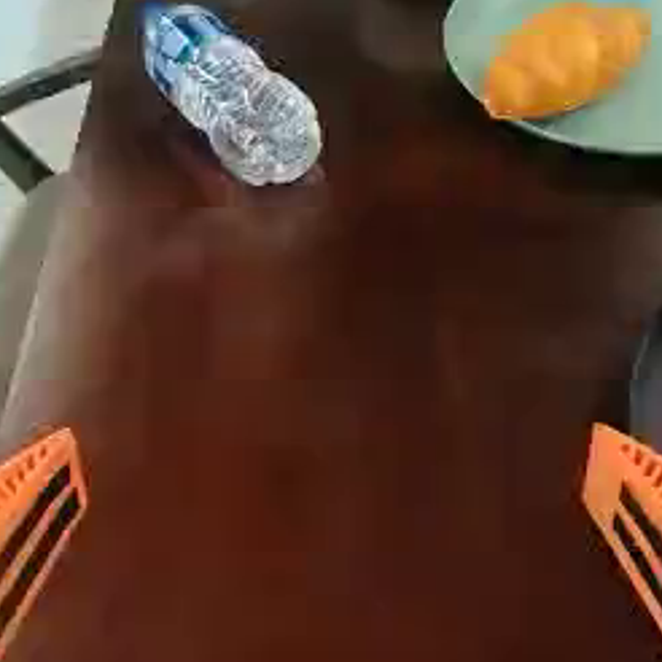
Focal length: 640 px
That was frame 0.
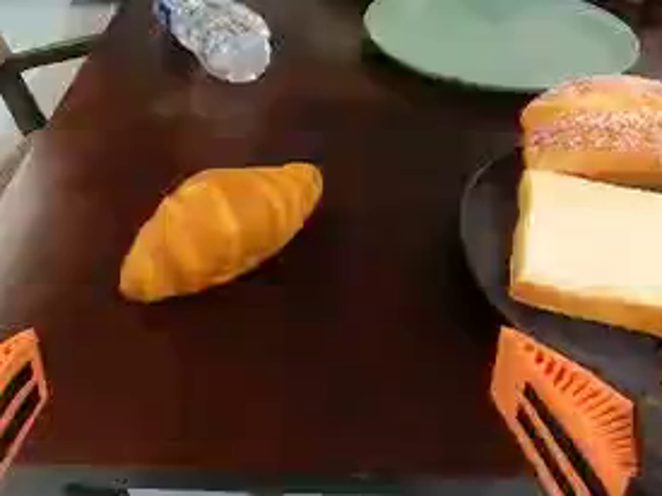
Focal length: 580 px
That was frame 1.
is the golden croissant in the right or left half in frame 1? left
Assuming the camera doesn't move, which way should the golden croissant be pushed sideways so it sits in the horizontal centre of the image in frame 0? left
